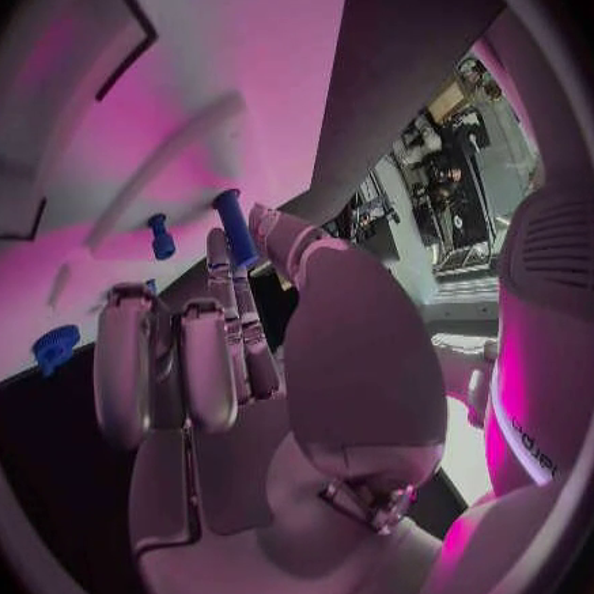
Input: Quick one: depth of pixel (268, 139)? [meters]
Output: Around 0.097 meters
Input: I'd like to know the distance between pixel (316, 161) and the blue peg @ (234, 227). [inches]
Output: Around 4.3 inches
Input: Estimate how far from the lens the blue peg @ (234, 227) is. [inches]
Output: Around 4.4 inches
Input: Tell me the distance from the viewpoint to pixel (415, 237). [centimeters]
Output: Around 264.3 centimeters
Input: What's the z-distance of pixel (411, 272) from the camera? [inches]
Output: Around 107.9 inches
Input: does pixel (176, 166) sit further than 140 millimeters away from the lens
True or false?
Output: False
